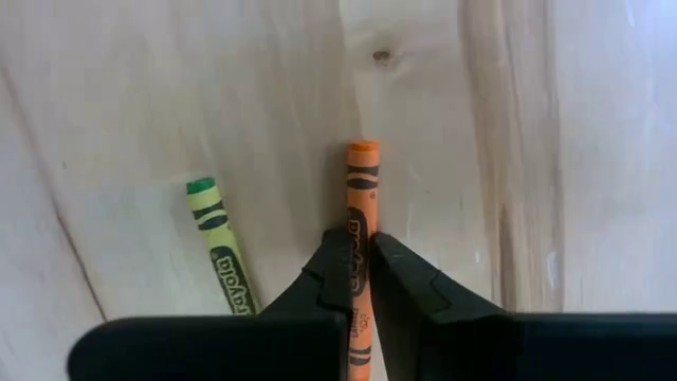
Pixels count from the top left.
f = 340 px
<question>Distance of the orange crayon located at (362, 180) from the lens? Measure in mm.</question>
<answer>92 millimeters.</answer>
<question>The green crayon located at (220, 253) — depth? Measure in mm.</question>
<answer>91 millimeters.</answer>
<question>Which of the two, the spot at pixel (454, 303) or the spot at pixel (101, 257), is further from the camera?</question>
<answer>The spot at pixel (101, 257).</answer>
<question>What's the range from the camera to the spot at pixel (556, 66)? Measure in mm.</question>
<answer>91 millimeters.</answer>
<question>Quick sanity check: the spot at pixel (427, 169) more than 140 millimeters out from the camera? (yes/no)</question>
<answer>No.</answer>
